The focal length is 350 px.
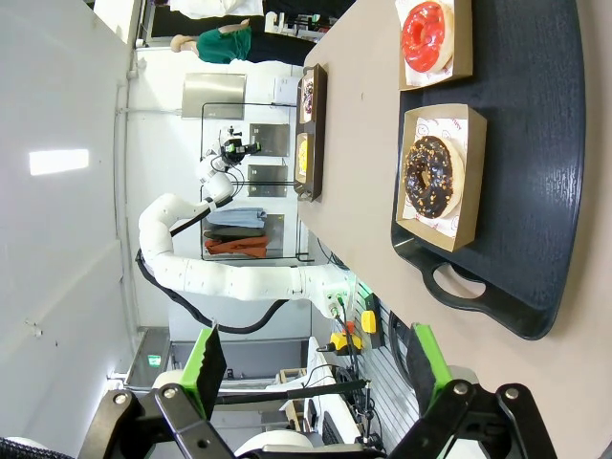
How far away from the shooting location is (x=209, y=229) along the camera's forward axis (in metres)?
4.66

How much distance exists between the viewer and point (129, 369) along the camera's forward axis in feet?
13.47

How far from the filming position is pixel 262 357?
15.430 ft

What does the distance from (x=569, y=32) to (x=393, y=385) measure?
82.2 cm

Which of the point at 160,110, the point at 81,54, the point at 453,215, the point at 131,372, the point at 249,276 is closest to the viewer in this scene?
the point at 453,215

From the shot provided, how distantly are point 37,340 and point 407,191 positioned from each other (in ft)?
9.36

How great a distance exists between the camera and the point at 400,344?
2.586 feet

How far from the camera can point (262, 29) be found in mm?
2905

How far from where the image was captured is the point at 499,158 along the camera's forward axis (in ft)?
0.95

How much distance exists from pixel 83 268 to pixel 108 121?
186.4cm

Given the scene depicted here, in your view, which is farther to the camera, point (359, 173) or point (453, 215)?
point (359, 173)

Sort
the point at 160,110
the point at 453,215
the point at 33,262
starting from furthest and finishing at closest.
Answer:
1. the point at 160,110
2. the point at 33,262
3. the point at 453,215

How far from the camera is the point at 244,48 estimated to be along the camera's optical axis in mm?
2843

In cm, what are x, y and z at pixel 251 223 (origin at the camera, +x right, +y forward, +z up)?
(-75.3, 475.0, 19.5)

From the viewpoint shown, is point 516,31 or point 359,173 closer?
point 516,31

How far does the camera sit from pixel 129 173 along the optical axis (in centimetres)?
432.0

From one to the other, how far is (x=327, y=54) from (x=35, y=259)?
8.570ft

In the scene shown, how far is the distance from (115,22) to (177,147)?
204.2cm

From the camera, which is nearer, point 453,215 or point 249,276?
point 453,215

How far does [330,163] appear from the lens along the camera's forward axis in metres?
0.86

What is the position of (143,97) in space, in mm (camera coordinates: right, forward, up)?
(-2289, 4246, 1975)

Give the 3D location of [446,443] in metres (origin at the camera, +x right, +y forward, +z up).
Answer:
(0.034, 0.070, -0.050)

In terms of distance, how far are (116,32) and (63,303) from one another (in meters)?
3.51
